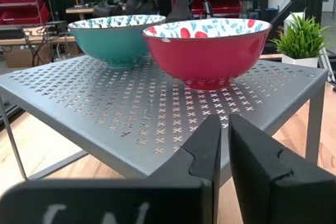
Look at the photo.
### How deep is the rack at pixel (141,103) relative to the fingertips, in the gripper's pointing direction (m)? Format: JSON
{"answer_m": 0.108}

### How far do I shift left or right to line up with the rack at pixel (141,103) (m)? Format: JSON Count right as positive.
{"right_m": -0.061}

